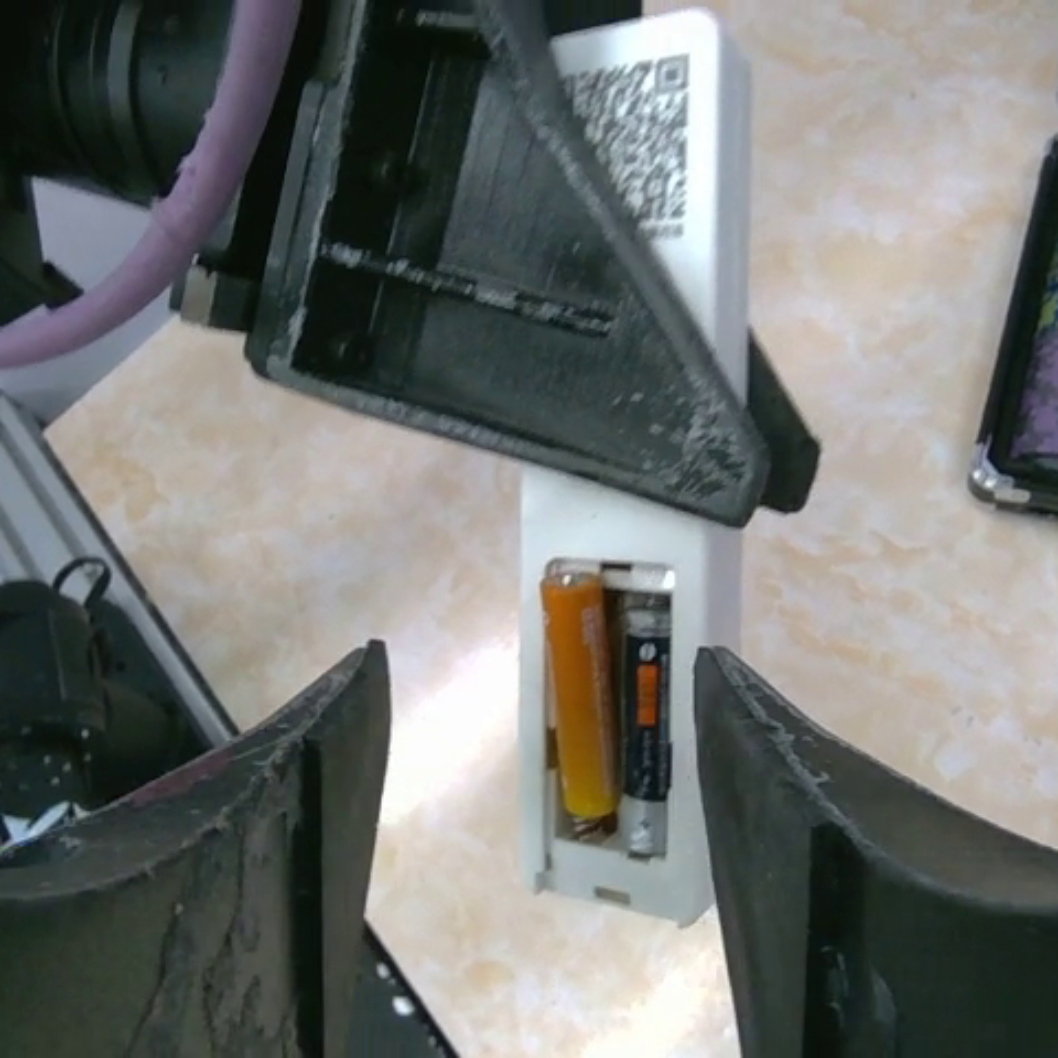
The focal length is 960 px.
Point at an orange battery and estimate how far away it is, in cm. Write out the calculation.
Position in the image: (569, 589)
Endpoints: (570, 573), (595, 818)
Size in the image = √((595 - 570)² + (818 - 573)²) = 246 px
True size ≈ 4.2 cm
Depth = focal length · true size / size in the image = 960 · 4.2 / 246 = 16.4 cm
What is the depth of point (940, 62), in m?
0.57
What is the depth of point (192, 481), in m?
0.59
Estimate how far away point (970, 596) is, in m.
0.44
